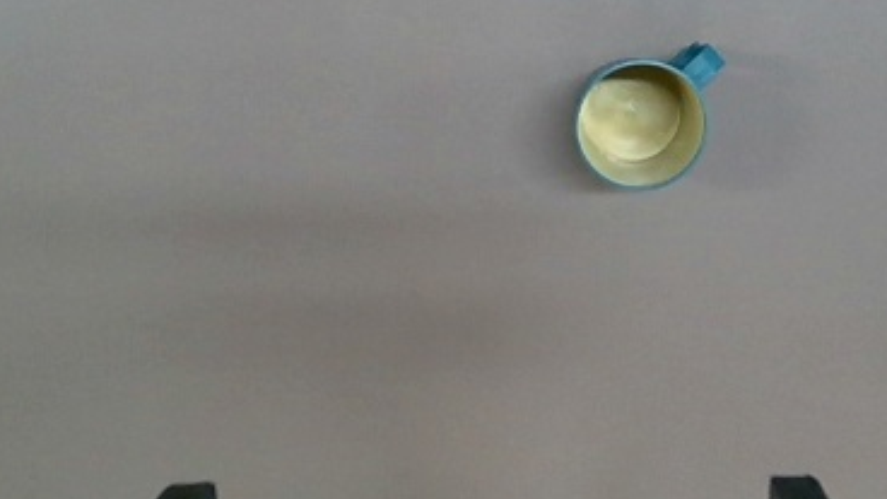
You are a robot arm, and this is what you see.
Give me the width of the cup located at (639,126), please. 8.9 centimeters
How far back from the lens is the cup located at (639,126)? 65.8 centimeters
